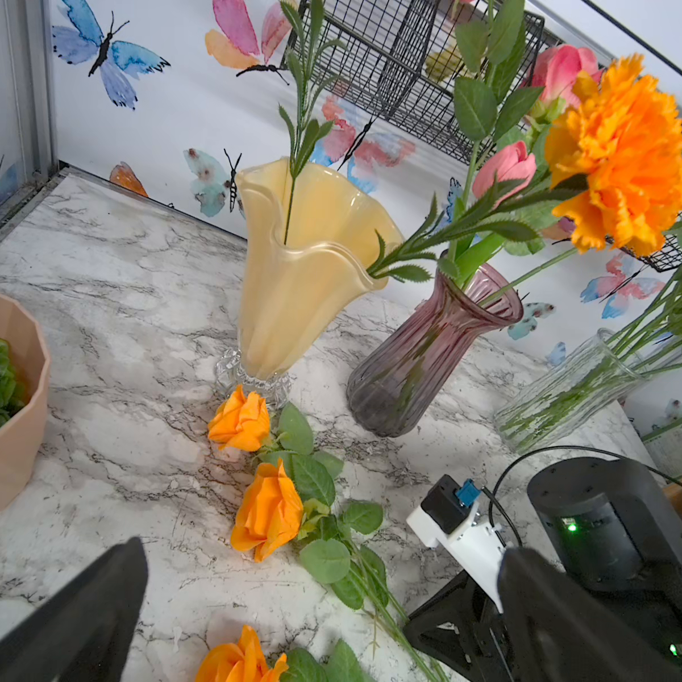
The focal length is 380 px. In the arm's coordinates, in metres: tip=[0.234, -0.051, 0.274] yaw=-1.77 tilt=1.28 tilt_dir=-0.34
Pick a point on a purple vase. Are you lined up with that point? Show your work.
Purple vase: pixel (397, 379)
Where the gripper would land if lowered vertically: below the image
Error right in the image ≈ 0.172 m
Error up in the image ≈ 0.249 m
Image right, in the arm's axes = (cos(yaw), sin(yaw)) = (cos(-1.77), sin(-1.77)) = (-0.198, -0.980)
Image up, in the arm's axes = (-sin(yaw), cos(yaw)) = (0.980, -0.198)
Move = error right * image right + error up * image up = 0.172 * (-0.198, -0.980) + 0.249 * (0.980, -0.198) = (0.210, -0.218) m
Target = tip + move = (0.234, -0.051) + (0.210, -0.218) = (0.444, -0.269) m
Length of the move = sqrt(0.210^2 + (-0.218)^2) = 0.303 m
Lined up (within 0.02 m)? 0.303 >= 0.02, so no
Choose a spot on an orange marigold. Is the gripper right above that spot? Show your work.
Orange marigold: pixel (617, 138)
Where the gripper would land if lowered vertically: below the image
Error right in the image ≈ 0.088 m
Error up in the image ≈ 0.131 m
Image right, in the arm's axes = (cos(yaw), sin(yaw)) = (cos(-1.77), sin(-1.77)) = (-0.198, -0.980)
Image up, in the arm's axes = (-sin(yaw), cos(yaw)) = (0.980, -0.198)
Move = error right * image right + error up * image up = 0.088 * (-0.198, -0.980) + 0.131 * (0.980, -0.198) = (0.111, -0.112) m
Target = tip + move = (0.234, -0.051) + (0.111, -0.112) = (0.345, -0.163) m
Length of the move = sqrt(0.111^2 + (-0.112)^2) = 0.158 m
Lined up (within 0.02 m)? 0.158 >= 0.02, so no
